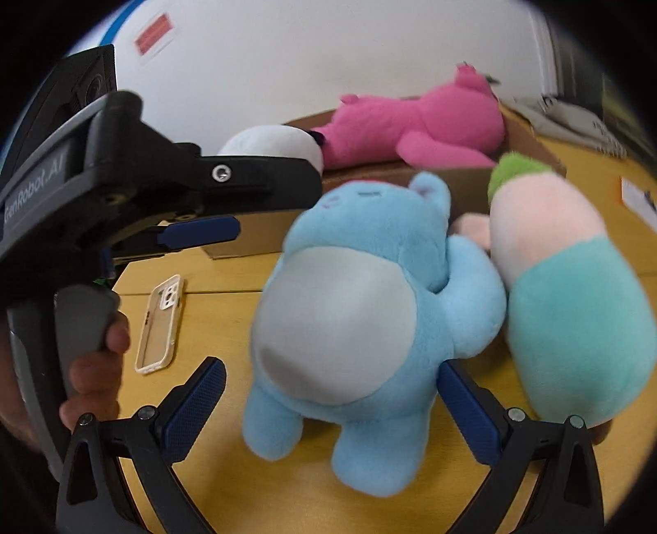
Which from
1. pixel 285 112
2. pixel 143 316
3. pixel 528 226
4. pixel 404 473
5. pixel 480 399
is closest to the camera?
pixel 480 399

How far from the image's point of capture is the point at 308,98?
727mm

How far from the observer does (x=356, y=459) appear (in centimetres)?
10.1

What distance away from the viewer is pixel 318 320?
0.114 metres

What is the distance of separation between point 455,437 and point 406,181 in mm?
194

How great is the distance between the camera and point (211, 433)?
178 millimetres

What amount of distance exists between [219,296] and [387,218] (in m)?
0.235

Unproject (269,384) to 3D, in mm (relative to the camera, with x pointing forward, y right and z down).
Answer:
(128, -33, 55)

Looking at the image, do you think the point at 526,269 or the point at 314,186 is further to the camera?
the point at 526,269

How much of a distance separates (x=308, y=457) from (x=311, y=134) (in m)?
0.395

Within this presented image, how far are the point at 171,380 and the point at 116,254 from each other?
19.3 centimetres

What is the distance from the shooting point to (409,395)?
101 millimetres

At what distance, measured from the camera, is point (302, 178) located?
76 mm

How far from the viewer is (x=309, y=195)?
0.079m

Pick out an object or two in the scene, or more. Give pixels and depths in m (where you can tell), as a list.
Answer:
- green-haired plush (566, 296)
- phone case (160, 325): 0.298 m

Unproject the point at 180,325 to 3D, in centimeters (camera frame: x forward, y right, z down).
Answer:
(28.5, -19.5, 5.4)

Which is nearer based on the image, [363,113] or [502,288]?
[502,288]

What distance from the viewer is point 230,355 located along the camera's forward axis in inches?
8.98
